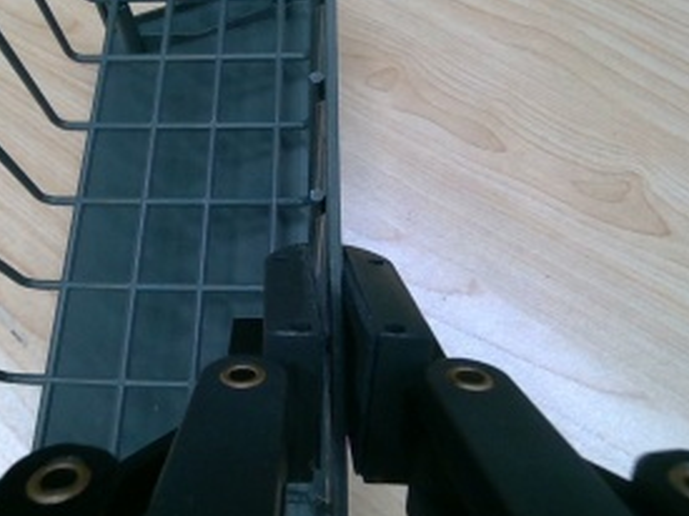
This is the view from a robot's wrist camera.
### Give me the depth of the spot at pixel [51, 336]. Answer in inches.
6.6

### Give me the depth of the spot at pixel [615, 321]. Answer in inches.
8.1

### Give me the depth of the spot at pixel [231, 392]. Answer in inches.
2.7

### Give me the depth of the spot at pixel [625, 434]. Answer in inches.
7.5

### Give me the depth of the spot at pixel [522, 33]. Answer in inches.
10.0

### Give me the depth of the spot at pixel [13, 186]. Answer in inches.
8.1

